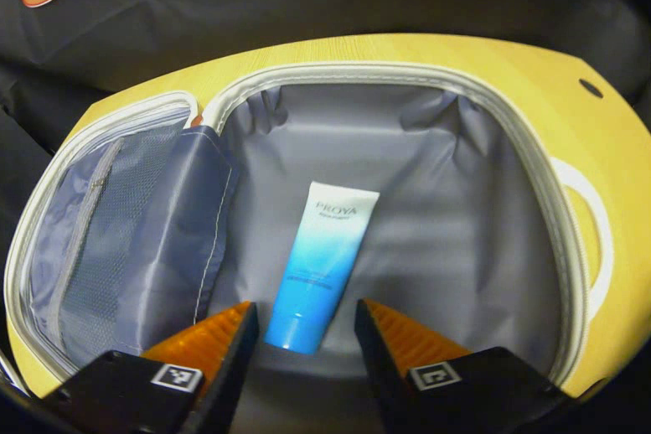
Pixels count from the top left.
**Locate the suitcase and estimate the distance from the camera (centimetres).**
[535, 165], 11.9 centimetres

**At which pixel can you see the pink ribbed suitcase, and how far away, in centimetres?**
not in the image

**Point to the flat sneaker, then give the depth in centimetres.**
no flat sneaker in view

